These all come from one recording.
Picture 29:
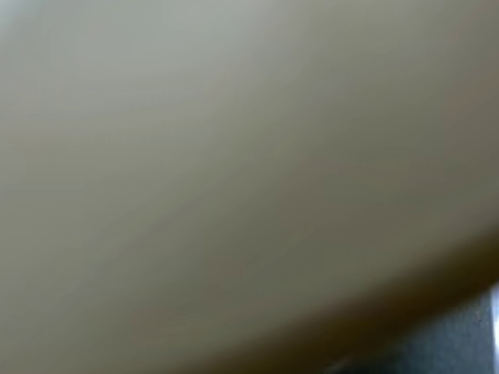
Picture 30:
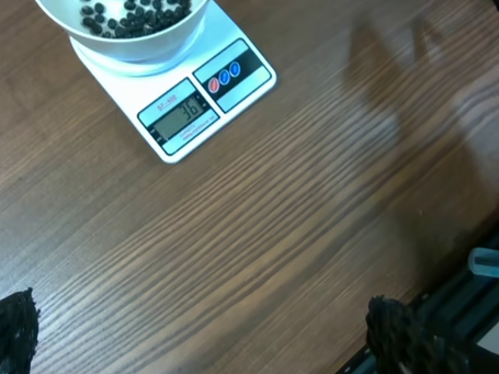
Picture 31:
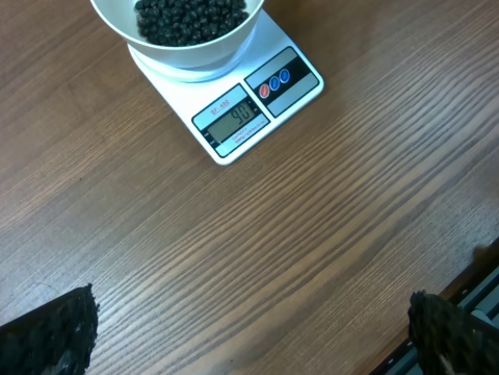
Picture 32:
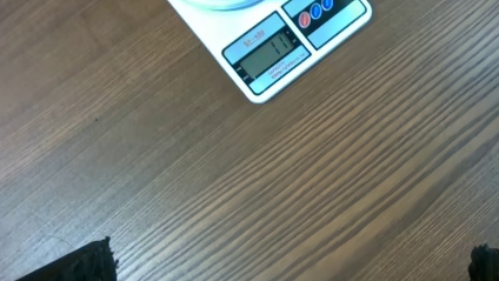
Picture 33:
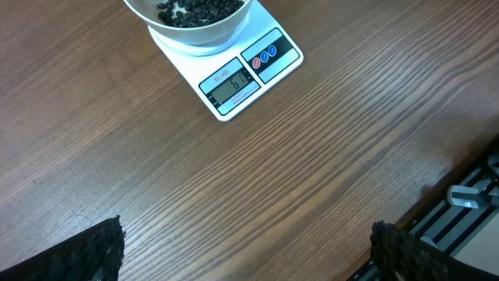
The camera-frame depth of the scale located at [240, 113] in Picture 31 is 0.36 m.
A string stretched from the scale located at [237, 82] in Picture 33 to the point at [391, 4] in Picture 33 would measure 0.28 m.
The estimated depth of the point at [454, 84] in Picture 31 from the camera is 0.39 m.
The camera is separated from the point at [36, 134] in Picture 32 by 0.39 m.
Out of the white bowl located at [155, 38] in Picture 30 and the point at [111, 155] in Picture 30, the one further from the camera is the point at [111, 155] in Picture 30.
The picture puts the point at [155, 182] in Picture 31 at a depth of 0.37 m.
